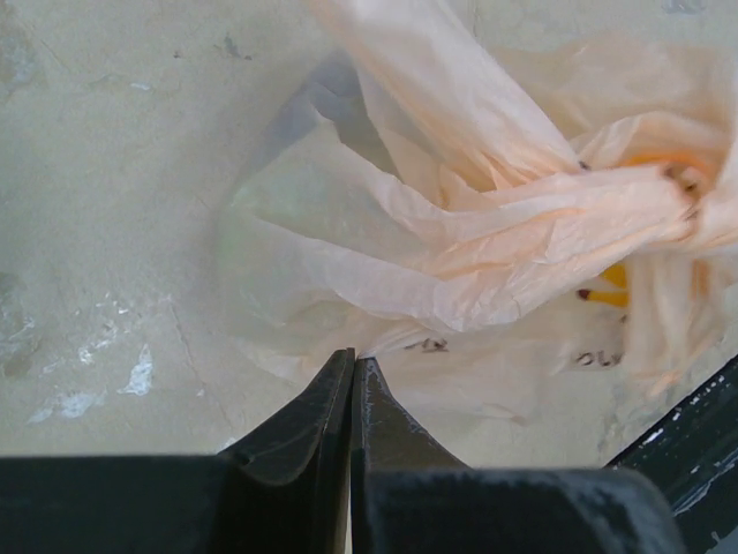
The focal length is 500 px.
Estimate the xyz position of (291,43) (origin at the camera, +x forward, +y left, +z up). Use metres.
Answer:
(0.282, 0.044, 0.133)

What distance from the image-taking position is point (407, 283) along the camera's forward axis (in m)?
0.14

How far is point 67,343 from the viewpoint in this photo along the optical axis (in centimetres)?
27.5

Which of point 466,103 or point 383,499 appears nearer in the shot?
point 383,499

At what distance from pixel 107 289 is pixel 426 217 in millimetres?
206

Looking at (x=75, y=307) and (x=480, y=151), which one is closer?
(x=480, y=151)

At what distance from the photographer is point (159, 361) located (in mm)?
286

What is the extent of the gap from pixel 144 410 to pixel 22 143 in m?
0.16

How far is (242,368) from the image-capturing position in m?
0.30

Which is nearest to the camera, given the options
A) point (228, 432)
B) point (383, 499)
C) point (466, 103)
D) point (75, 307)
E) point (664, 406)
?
point (383, 499)

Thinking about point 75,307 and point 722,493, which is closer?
point 75,307

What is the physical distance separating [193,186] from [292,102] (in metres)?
0.07

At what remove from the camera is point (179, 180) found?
0.912 ft

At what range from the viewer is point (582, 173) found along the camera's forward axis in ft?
0.47

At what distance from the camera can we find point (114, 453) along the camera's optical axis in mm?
286

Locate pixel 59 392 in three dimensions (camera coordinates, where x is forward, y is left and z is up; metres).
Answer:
(0.277, 0.172, -0.064)

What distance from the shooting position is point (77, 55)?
0.858 feet

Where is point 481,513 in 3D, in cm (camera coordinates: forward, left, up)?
(3.1, -0.7, -1.5)

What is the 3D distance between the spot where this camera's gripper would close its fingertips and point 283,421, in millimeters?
58

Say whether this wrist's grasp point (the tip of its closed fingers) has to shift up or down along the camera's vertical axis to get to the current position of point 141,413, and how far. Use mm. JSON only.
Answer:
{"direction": "down", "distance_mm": 53}

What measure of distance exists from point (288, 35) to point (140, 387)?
0.713 feet

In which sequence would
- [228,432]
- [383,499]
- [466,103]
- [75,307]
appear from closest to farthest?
[383,499]
[466,103]
[75,307]
[228,432]

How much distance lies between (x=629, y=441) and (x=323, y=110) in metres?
0.32

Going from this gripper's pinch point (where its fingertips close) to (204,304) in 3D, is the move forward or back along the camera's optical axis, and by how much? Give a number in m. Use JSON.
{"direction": "forward", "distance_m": 0.139}

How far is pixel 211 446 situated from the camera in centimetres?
29.7

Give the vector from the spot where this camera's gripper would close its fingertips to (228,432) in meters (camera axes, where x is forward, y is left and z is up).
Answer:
(0.150, 0.080, -0.067)

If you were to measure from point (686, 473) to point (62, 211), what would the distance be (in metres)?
0.46
